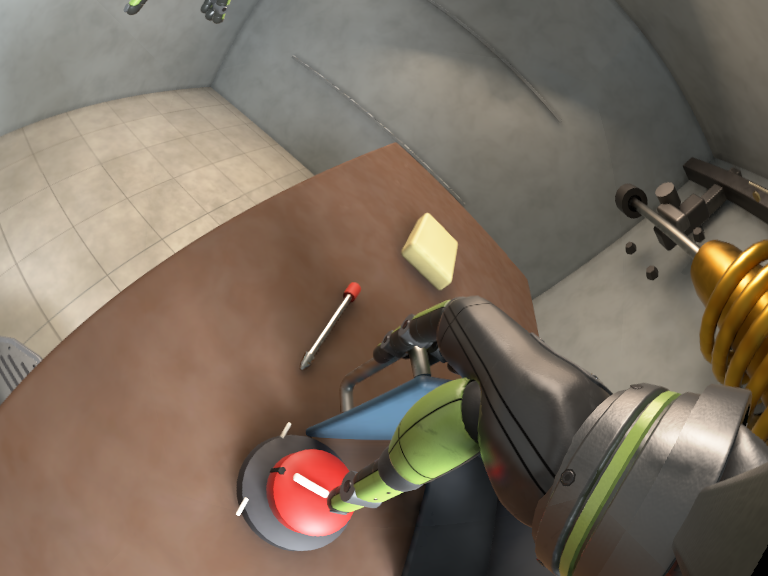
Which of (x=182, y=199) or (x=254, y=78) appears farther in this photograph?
(x=254, y=78)

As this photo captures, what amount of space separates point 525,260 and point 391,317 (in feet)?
6.19

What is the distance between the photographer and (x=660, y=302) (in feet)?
3.61

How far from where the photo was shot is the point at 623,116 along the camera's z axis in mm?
1262

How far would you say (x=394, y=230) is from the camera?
555 mm

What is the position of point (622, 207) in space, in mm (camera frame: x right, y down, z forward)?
(1296, -437, 1262)

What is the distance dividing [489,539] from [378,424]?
253mm

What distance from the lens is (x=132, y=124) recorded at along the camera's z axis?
1.16 m

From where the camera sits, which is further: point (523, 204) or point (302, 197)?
point (523, 204)

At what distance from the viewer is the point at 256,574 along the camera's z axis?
136 mm

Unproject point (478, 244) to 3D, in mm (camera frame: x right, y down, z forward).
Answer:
(279, -128, 864)

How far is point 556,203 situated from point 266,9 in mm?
2483

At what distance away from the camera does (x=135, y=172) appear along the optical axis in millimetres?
1068

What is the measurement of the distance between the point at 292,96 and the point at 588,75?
196.3cm

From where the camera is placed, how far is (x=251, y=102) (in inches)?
74.26

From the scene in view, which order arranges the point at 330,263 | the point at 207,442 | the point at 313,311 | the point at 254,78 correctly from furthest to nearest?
the point at 254,78
the point at 330,263
the point at 313,311
the point at 207,442

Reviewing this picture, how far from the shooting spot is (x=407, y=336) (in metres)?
0.18

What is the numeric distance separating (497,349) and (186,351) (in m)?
0.23

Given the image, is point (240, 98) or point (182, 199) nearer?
point (182, 199)

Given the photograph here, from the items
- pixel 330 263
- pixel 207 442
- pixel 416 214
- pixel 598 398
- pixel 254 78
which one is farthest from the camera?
pixel 254 78

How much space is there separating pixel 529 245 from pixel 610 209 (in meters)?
0.65

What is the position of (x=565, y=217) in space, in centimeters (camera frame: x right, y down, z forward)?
(120.7, -46.9, 174.5)

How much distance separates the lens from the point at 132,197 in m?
1.01
